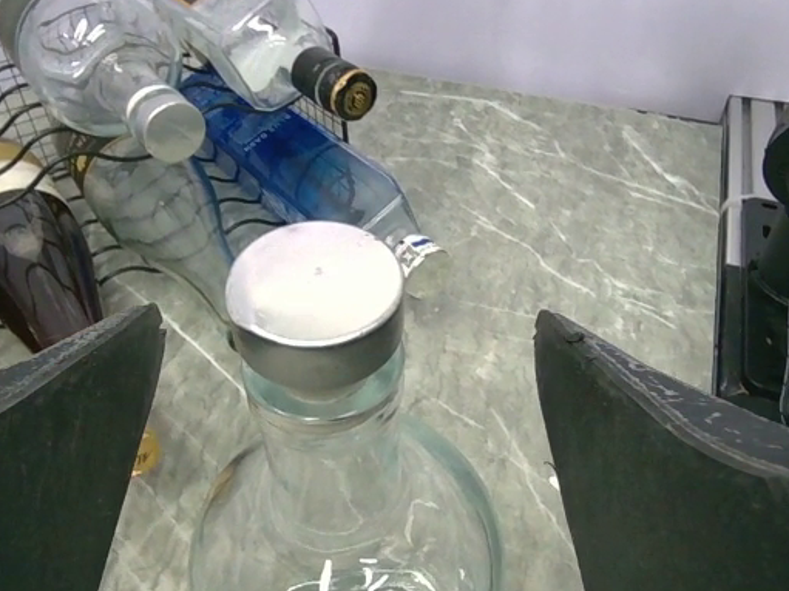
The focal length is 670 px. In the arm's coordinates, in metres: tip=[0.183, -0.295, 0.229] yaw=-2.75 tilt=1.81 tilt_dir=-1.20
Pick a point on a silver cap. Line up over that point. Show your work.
Silver cap: at (314, 287)
Going straight down, the gripper lands at: (346, 324)
Gap right in the picture ≈ -0.004 m
Gap up in the picture ≈ -0.017 m (as if seen from straight overhead; perspective puts the point's pixel above the landing spot)
Picture right, in the arm's axes = (cos(yaw), sin(yaw)) = (cos(-2.75), sin(-2.75)) = (-0.924, -0.382)
Picture up, in the arm's axes = (-sin(yaw), cos(yaw)) = (0.382, -0.924)
Move = gap right × picture right + gap up × picture up = -0.004 × (-0.924, -0.382) + (-0.017) × (0.382, -0.924) = (-0.003, 0.017) m
New position = tip + move = (0.183, -0.295) + (-0.003, 0.017) = (0.180, -0.278) m
Length of the move = √((-0.003)² + 0.017²) = 0.017 m
Lined up before moving (within 0.02 m)? 0.017 < 0.02, so yes
